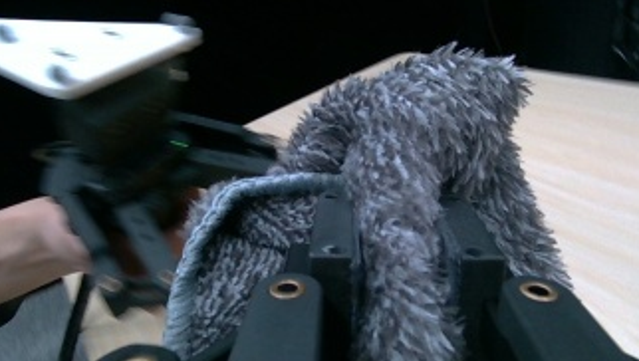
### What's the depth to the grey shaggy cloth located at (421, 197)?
~0.085 m

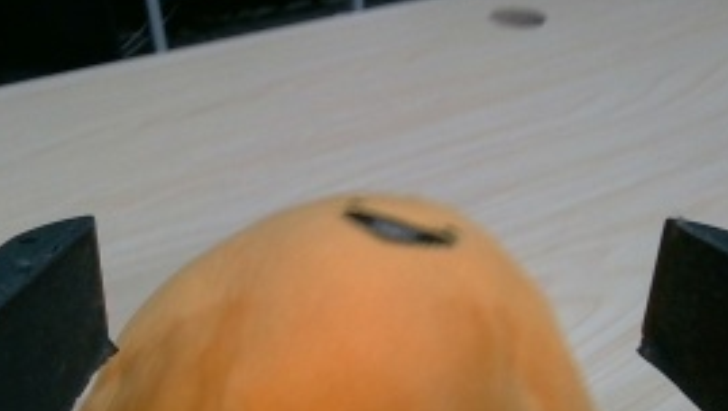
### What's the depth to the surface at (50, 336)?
~0.075 m

